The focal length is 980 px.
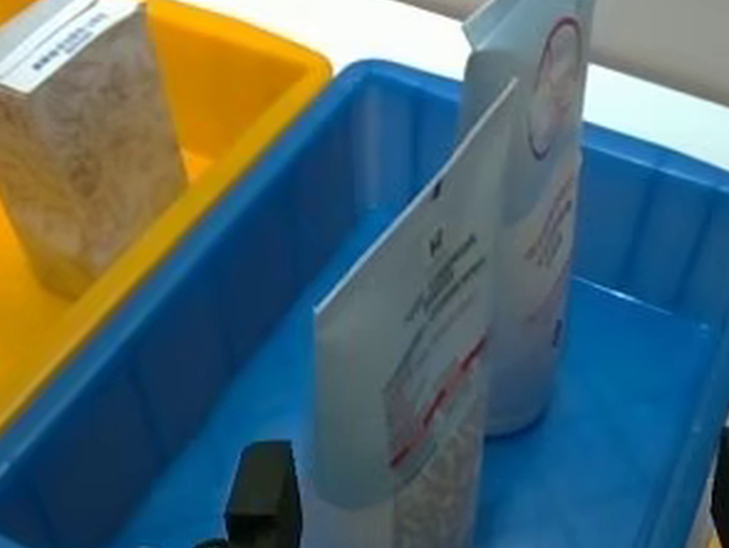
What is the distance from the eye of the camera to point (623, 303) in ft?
1.276

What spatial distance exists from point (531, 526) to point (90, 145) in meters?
0.196

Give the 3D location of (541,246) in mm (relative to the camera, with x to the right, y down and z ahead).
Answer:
(51, -8, 278)

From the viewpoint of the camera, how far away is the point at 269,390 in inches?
14.29

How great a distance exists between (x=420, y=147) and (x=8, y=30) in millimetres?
151

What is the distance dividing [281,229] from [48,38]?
95mm

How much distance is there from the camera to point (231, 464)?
341 millimetres

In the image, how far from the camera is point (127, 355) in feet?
0.958

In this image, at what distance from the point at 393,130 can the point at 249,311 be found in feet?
0.315

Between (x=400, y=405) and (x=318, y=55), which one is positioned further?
(x=318, y=55)

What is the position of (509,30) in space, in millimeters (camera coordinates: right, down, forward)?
(32, -53, 218)

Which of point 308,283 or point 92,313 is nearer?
point 92,313

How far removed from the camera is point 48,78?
0.313m

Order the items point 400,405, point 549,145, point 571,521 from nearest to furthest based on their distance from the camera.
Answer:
1. point 400,405
2. point 549,145
3. point 571,521

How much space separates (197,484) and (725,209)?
8.25 inches

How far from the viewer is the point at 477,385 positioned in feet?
0.721

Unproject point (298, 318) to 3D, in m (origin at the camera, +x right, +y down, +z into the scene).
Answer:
(-0.025, 0.018, 0.385)

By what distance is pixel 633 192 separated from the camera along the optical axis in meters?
0.356

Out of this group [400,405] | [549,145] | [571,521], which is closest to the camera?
[400,405]

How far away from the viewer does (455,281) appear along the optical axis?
19.3cm

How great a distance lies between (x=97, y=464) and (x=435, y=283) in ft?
0.508

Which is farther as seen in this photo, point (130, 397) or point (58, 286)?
point (58, 286)

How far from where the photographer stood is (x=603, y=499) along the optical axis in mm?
332
